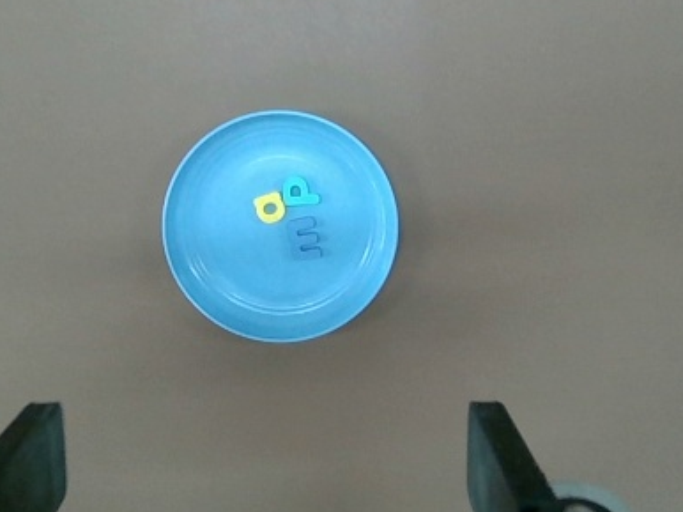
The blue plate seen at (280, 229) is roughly 7.7 inches across.
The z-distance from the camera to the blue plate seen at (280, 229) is 23.2 inches.
